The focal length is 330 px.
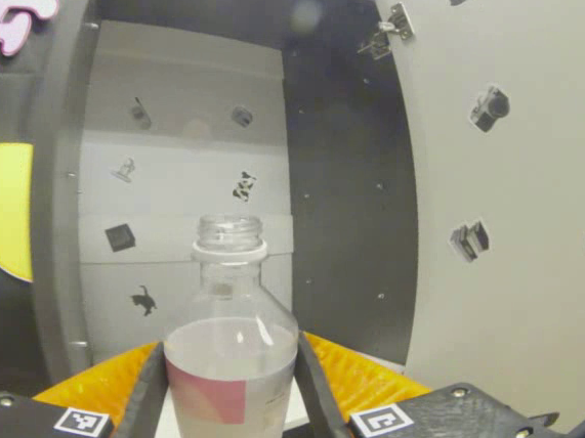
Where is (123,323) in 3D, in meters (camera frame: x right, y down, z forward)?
(-0.256, 0.200, 0.446)

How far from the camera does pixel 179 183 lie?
514 millimetres

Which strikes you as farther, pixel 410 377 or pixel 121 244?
pixel 121 244

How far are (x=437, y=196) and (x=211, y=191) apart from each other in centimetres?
36.4

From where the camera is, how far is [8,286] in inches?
18.47

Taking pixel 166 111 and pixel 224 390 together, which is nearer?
pixel 224 390

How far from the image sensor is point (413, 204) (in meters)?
0.393

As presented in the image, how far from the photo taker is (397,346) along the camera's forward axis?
41.5 centimetres

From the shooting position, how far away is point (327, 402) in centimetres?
9.4

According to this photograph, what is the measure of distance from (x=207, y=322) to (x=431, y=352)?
0.352 metres

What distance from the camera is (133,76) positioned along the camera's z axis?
46.7cm

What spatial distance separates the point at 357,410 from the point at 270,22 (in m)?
0.623

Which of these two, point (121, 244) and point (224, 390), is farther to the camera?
point (121, 244)

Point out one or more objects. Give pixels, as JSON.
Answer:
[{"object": "clear uncapped bottle", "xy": [228, 377]}, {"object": "cabinet door", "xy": [540, 192]}]

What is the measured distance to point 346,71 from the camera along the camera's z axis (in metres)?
0.469

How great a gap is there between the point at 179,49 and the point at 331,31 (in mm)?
291

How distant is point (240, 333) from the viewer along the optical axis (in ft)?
0.389

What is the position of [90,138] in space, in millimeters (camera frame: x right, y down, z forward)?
(-314, -138, 426)
